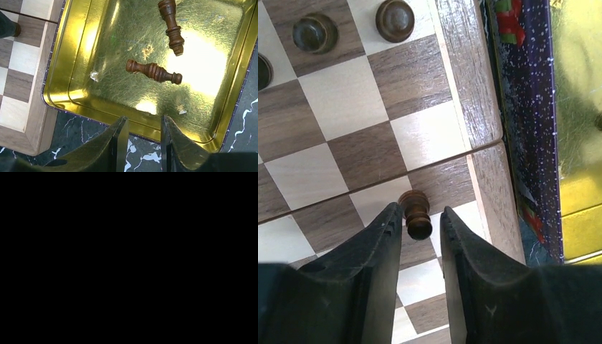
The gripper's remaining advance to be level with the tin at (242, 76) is 0.054 metres.
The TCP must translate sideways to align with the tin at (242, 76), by 0.084 metres to the right.
